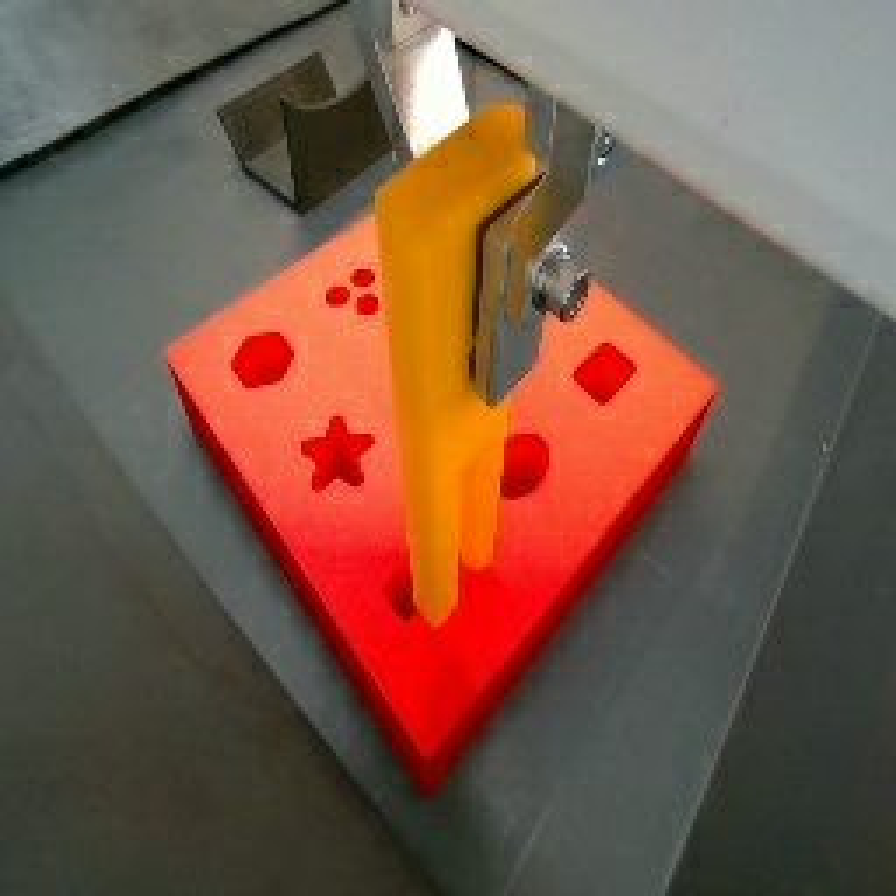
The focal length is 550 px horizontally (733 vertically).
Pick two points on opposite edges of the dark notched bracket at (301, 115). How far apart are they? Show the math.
Physical size ≈ 11.5 cm
Edges: (277, 74), (342, 186)
Size in pixels = √((342 − 277)² + (186 − 74)²) = 129 px
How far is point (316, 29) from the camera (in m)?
0.640
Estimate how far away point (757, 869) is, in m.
0.199
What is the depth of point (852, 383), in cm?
38.6
